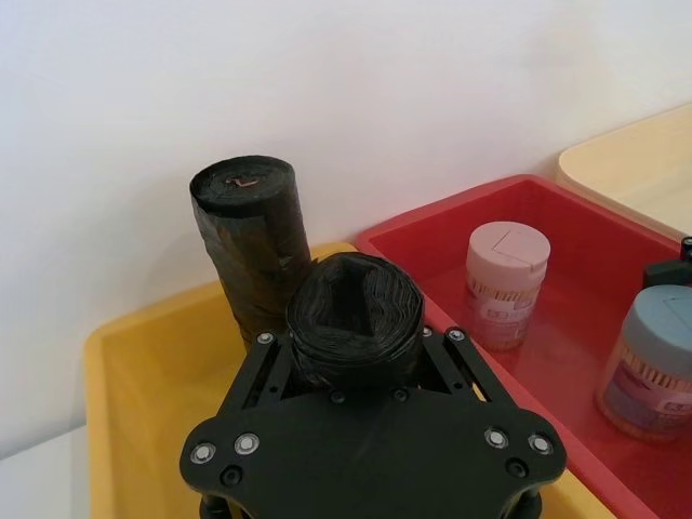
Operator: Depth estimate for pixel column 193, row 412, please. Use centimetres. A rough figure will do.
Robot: 27 centimetres
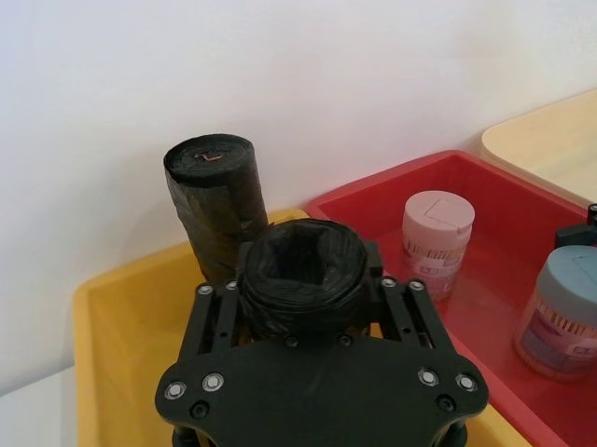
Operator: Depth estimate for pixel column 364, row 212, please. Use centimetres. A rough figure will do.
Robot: 33 centimetres
